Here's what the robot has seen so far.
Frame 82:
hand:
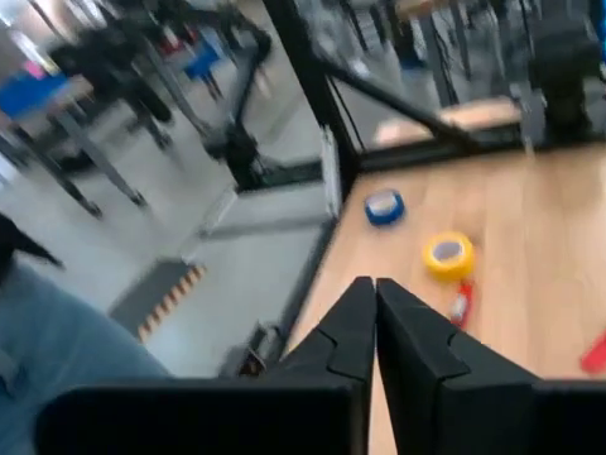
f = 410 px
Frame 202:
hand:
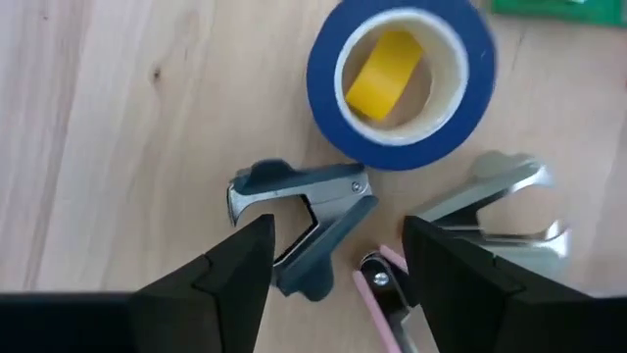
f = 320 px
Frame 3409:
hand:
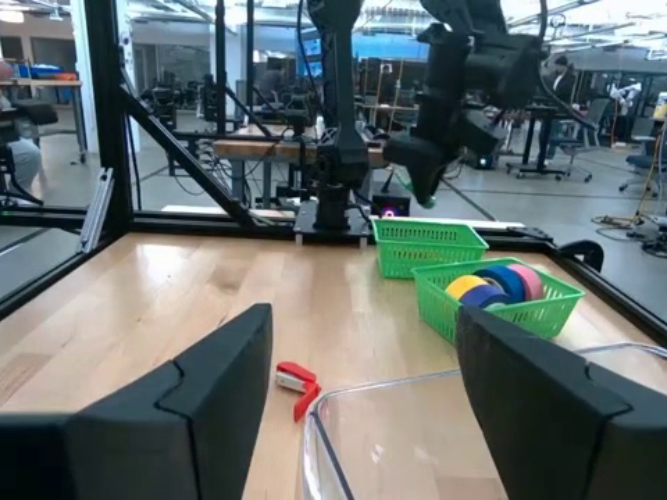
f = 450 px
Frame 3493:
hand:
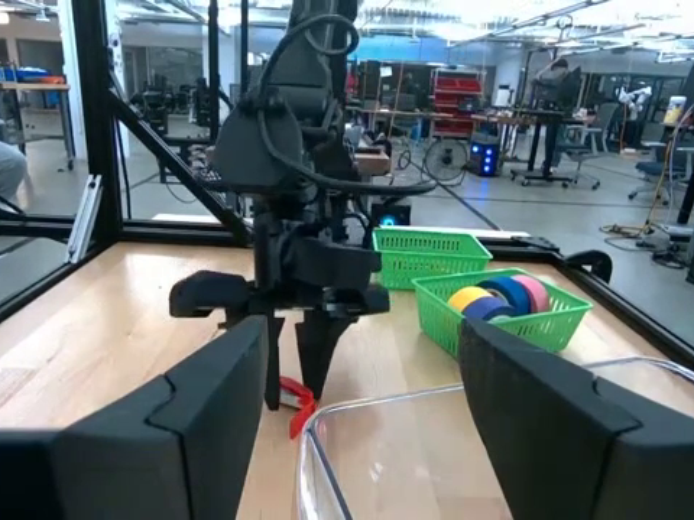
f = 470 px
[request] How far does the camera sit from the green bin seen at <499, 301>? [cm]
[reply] 46.8 cm
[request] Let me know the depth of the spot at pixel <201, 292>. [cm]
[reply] 32.3 cm
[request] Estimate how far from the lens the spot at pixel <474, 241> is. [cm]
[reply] 67.6 cm
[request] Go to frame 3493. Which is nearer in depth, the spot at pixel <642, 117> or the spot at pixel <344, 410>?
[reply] the spot at pixel <344, 410>
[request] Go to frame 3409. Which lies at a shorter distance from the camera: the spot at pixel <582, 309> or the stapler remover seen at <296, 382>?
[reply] the stapler remover seen at <296, 382>
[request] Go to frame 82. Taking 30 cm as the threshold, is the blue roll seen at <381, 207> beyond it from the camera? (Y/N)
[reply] Y
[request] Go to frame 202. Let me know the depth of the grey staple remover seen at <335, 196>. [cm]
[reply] 11.7 cm
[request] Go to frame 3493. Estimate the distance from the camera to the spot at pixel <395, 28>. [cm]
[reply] 432.4 cm
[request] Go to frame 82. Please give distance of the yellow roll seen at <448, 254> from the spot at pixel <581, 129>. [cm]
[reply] 28.4 cm
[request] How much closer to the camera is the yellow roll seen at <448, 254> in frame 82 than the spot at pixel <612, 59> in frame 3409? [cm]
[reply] 390.1 cm
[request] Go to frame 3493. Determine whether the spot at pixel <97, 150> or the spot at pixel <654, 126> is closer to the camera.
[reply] the spot at pixel <97, 150>
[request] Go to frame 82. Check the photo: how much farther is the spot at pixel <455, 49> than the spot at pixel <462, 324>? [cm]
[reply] 228.4 cm
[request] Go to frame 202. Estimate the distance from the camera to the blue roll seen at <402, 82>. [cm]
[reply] 11.4 cm
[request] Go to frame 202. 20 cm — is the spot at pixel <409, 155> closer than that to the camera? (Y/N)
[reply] Y
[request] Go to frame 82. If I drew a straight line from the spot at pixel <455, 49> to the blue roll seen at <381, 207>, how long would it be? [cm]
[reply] 257.8 cm
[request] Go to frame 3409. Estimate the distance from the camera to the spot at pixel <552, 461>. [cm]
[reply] 6.9 cm
